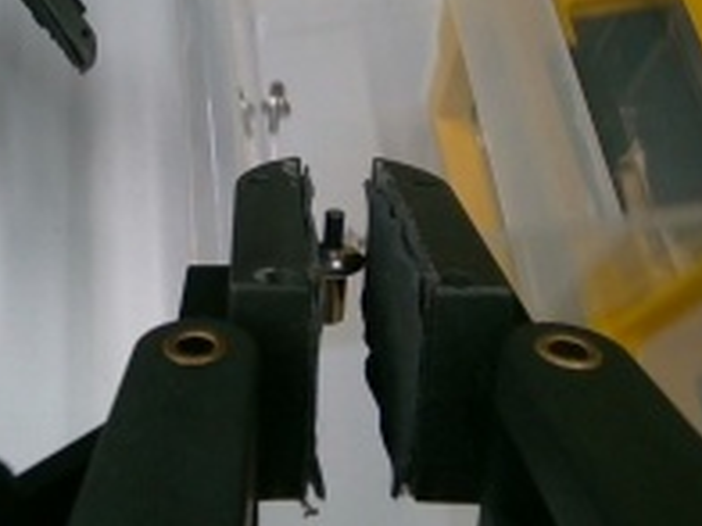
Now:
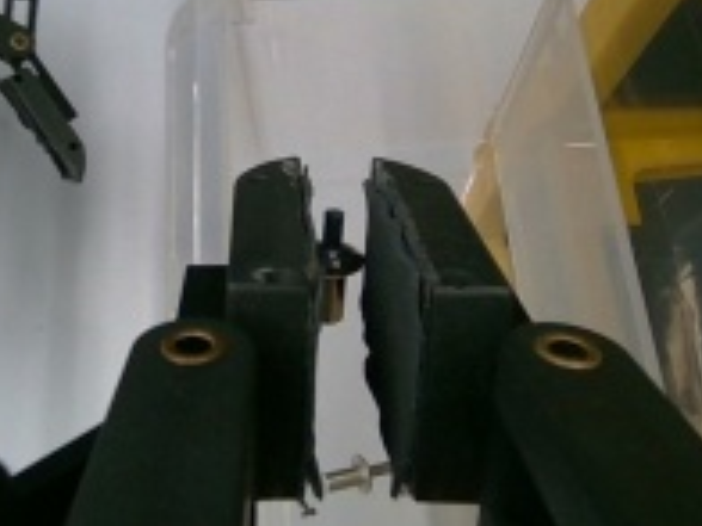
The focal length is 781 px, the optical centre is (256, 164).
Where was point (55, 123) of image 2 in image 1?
[69, 11]
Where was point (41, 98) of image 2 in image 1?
out of view
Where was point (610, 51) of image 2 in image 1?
out of view
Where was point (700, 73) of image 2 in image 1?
out of view
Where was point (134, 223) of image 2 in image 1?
[137, 139]
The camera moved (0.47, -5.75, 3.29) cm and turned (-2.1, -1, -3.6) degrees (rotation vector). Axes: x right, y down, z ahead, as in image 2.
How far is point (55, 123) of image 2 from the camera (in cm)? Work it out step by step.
Match in image 1: (69, 11)
Lens distortion: small
Corrected for the turn = (69, 11) rotated by (2.1, 1, 3.6) degrees = (93, -29)
Shift in y = -29 - 123 = -152 px
Pixels from centre = -29 - 164 = -193 px
Depth = (focal length × move down - pixels from centre × move ahead) / shift = (781 × (-5.75) - (-193) × 3.29) / (-152) = (-4490.75 - (-634.97)) / (-152) = -3855.78 / (-152) = 25.4 cm
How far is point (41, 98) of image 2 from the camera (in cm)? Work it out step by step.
Match in image 1: out of view, so can't triangulate
Estimated depth ≈ 25.0 cm
